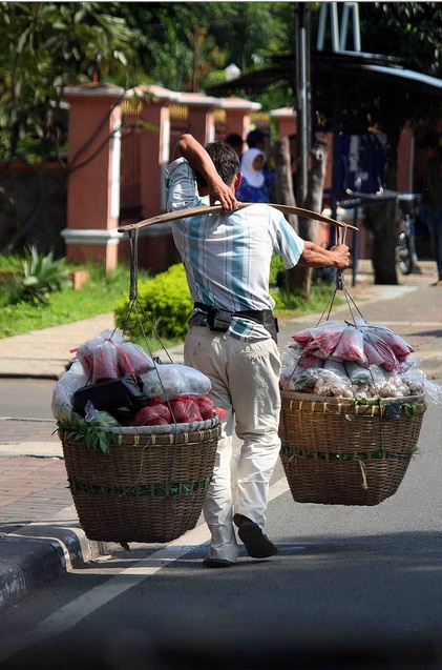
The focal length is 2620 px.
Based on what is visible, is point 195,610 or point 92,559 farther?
point 92,559

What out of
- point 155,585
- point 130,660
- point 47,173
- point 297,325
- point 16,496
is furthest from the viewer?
point 47,173

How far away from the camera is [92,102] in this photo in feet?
118

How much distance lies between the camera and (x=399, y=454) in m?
12.1

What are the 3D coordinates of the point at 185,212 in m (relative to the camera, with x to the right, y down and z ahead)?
(-0.15, -0.52, 11.19)

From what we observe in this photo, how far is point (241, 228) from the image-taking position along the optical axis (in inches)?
458

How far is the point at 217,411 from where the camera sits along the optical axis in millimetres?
11406

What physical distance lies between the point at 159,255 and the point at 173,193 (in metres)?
26.8

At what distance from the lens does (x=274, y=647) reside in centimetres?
950

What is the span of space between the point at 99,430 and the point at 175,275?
17.0 metres

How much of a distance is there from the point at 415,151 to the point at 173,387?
48.7 metres

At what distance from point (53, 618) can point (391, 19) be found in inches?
1275

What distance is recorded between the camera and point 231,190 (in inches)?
460

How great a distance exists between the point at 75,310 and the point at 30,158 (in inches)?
446

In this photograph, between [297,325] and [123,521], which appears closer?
[123,521]

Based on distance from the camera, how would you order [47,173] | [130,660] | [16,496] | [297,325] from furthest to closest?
[47,173], [297,325], [16,496], [130,660]

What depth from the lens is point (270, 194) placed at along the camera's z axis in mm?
37031

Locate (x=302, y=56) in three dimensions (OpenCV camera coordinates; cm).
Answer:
(97, -331, 3112)

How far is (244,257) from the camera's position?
1166 centimetres

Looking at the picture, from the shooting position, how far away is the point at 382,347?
39.9ft

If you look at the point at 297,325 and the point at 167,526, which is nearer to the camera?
the point at 167,526

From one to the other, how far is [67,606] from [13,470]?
4883 millimetres

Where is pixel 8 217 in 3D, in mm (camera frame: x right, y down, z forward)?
(-3029, -1680, 37406)
